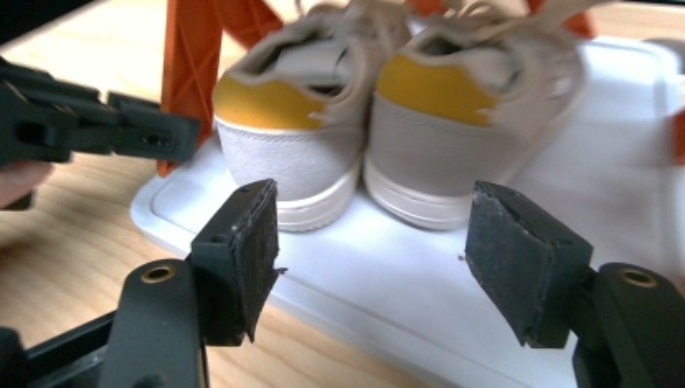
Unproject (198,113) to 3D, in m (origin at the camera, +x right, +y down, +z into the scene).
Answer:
(-0.079, -0.045, 0.198)

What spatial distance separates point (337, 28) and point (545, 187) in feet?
0.399

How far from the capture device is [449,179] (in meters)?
0.144

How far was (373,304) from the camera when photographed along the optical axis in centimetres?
14.0

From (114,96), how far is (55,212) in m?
0.080

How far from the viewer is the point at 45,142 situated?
0.413ft

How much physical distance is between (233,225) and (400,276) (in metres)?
0.089

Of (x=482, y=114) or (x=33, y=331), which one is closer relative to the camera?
(x=482, y=114)

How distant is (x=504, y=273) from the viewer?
83mm

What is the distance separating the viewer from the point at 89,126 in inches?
5.53

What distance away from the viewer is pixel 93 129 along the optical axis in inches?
5.52

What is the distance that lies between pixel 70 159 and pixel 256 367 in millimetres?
105

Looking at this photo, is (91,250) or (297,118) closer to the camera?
(297,118)

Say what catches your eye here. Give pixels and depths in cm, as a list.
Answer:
- bottom board [408,276]: 14.6 cm

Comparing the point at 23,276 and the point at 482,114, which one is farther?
the point at 23,276

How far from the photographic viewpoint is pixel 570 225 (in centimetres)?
15.4

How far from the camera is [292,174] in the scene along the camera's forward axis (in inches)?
5.77

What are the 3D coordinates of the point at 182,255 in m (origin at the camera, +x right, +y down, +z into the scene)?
(-0.073, 0.028, 0.163)
